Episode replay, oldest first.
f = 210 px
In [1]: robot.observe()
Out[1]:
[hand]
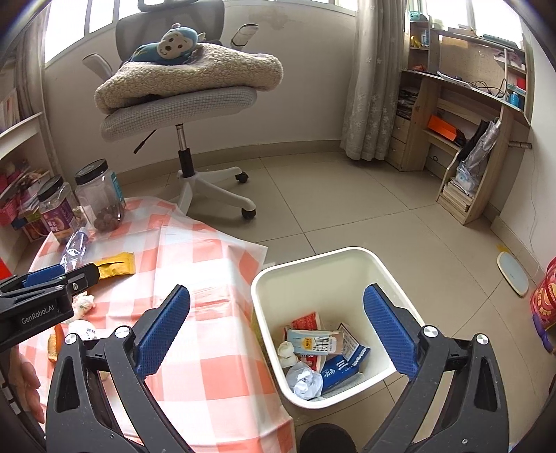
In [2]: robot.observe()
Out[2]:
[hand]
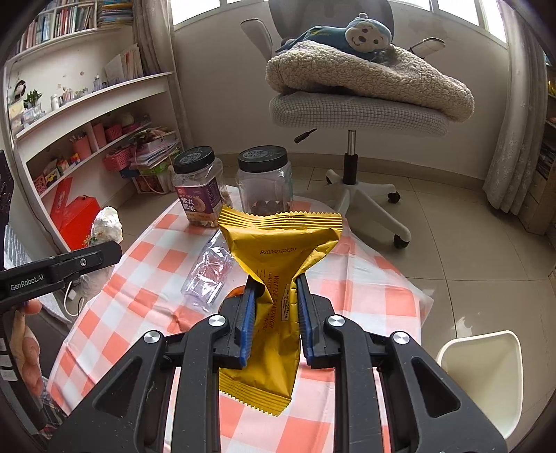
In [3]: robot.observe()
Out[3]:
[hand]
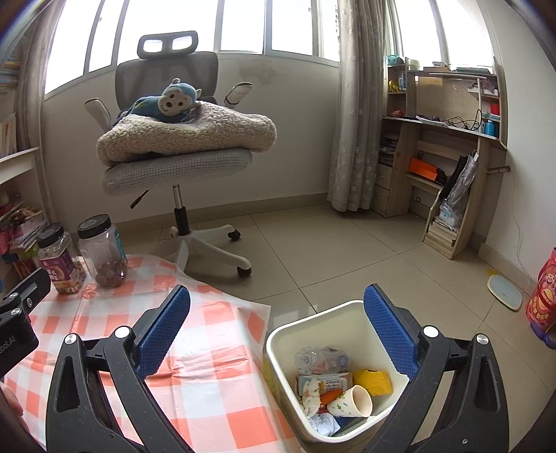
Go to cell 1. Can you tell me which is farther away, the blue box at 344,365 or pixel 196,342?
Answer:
the blue box at 344,365
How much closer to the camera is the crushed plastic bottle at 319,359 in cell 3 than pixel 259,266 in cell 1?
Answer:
8.9 centimetres
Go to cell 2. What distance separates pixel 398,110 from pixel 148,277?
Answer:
~63.5 centimetres
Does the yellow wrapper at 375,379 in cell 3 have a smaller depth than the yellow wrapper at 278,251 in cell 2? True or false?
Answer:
false
